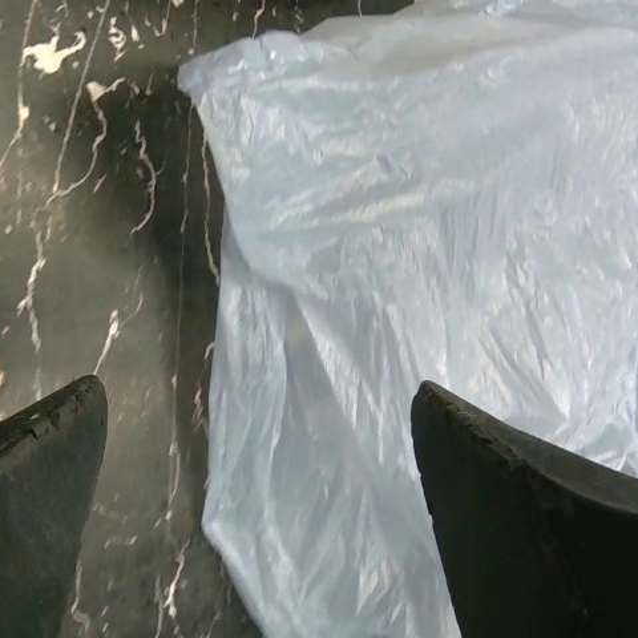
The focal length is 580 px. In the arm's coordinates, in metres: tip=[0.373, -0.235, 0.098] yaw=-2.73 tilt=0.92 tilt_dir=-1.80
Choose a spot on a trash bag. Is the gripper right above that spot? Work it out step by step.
Trash bag: at (453, 140)
Going straight down, the gripper lands at: (114, 337)
Gap right in the picture ≈ 0.105 m
Gap up in the picture ≈ 0.073 m
Picture right, in the arm's axes = (cos(yaw), sin(yaw)) = (cos(-2.73), sin(-2.73)) = (-0.916, -0.400)
Picture up, in the arm's axes = (-sin(yaw), cos(yaw)) = (0.400, -0.916)
Move = gap right · picture right + gap up · picture up = 0.105 · (-0.916, -0.400) + 0.073 · (0.400, -0.916) = (-0.067, -0.109) m
Goal = tip + move = (0.373, -0.235) + (-0.067, -0.109) = (0.306, -0.344) m
Distance to move = √((-0.067)² + (-0.109)²) = 0.128 m
Lined up (within 0.02 m)? 0.128 ≥ 0.02, so no
